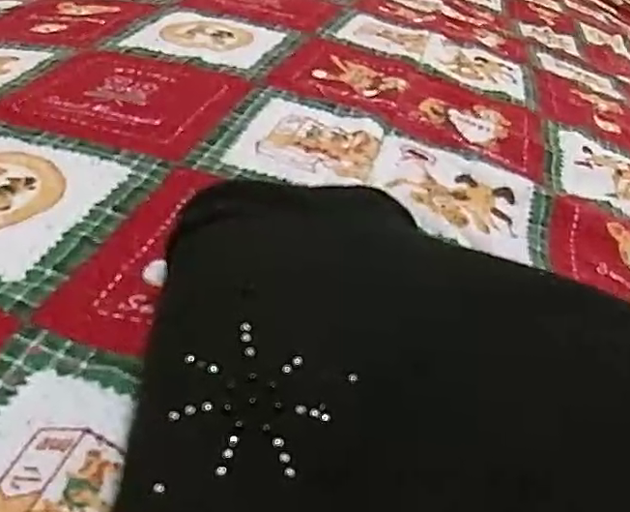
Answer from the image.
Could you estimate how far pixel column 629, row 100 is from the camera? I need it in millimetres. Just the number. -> 437
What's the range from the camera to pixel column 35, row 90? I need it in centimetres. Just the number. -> 25.4
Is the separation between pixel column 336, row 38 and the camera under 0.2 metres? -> Nope
